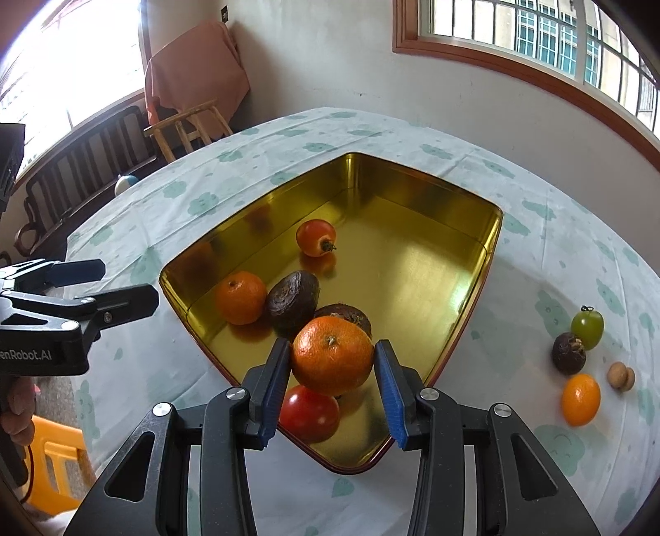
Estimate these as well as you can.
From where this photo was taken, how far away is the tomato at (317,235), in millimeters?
195 millimeters
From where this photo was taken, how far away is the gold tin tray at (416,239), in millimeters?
224 millimeters
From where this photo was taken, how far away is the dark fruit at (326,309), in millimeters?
152 millimeters
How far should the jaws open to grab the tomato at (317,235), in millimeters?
32 millimeters
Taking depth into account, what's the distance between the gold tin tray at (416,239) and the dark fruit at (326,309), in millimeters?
122 millimeters
